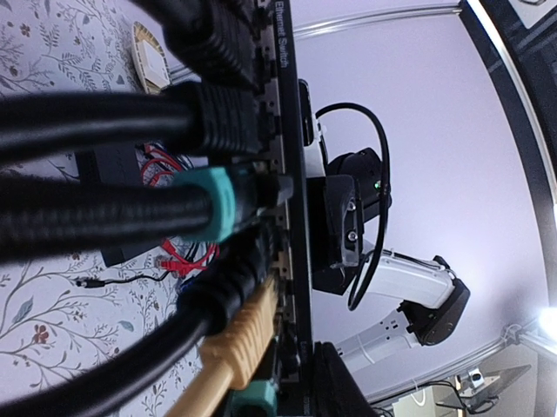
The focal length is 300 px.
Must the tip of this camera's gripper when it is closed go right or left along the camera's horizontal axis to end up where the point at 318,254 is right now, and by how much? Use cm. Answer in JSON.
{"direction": "right", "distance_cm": 3.2}

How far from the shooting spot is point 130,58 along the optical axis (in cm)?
46.7

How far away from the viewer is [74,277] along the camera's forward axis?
21.6 cm

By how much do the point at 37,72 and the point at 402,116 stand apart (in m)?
0.782

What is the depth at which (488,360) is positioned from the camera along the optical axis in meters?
0.650

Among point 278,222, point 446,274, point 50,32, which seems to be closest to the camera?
point 278,222

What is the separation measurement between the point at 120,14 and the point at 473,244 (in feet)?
3.332

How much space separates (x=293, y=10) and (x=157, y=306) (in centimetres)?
75.0

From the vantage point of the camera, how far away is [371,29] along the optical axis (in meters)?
0.740

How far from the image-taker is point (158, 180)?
461mm

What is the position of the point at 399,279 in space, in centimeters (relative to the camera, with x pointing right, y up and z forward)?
(16.2, -9.8, 35.7)

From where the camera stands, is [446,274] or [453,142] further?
[453,142]

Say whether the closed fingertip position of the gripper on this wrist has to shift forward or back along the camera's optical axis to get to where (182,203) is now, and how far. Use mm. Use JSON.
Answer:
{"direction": "back", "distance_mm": 44}

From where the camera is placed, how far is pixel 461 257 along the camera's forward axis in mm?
697

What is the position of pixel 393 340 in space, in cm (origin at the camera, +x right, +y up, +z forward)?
(19.2, -22.1, 42.4)

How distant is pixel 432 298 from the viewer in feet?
1.243

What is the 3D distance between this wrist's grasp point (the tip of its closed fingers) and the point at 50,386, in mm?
186

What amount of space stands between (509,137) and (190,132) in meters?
0.996

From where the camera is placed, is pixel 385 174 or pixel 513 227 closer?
pixel 385 174

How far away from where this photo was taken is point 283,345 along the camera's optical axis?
0.088 m

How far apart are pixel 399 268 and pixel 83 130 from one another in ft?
1.241

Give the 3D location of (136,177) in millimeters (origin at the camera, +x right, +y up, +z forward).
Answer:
(-175, 34, 344)

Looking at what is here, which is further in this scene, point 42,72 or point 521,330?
point 521,330

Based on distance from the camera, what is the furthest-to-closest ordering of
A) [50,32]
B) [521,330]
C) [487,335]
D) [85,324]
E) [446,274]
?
[487,335] → [521,330] → [446,274] → [50,32] → [85,324]

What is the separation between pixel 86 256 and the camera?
0.243 meters

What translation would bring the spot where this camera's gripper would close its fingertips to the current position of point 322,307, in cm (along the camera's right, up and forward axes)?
(11.8, -20.7, 61.9)

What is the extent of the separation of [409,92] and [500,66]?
5.898 feet
